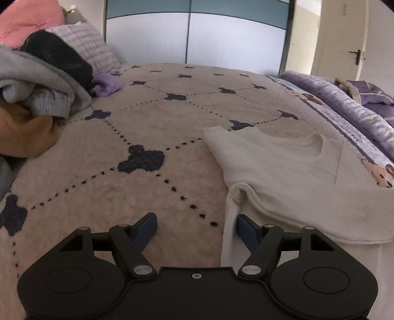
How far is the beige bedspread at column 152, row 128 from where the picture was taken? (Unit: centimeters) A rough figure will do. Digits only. 31
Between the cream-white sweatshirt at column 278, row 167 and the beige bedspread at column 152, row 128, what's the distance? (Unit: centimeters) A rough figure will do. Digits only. 21
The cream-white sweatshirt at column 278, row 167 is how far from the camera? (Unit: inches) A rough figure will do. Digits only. 9
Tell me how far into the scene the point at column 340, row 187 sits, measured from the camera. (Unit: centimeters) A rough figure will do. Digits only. 20
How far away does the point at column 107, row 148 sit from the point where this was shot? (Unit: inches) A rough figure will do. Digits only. 10
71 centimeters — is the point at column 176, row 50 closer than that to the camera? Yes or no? no
